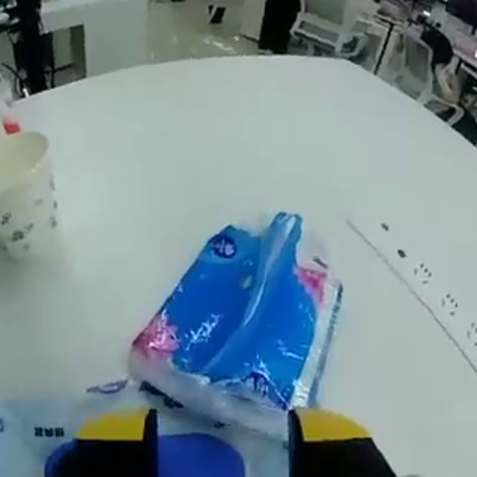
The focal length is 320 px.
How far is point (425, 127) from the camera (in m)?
0.517
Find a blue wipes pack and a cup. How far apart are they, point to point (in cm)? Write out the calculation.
Blue wipes pack: at (235, 345), depth ≈ 15.8 cm
Cup: at (8, 182), depth ≈ 16.1 cm
Difference across the image ≈ 16.9 cm
Depth difference = 16.1 − 15.8 = 0.3 cm
Straight-line distance = √(difference across the image² + depth difference²) = √(16.9² + 0.3²) = 16.9 cm
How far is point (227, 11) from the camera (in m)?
3.357
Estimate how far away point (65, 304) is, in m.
0.203
